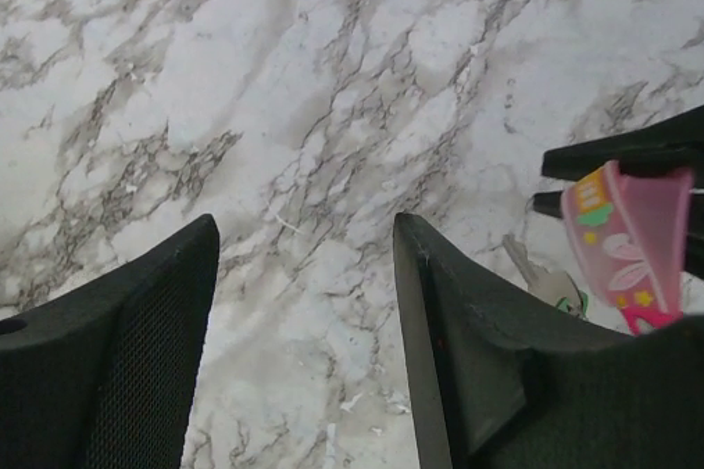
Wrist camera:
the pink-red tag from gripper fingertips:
9 centimetres
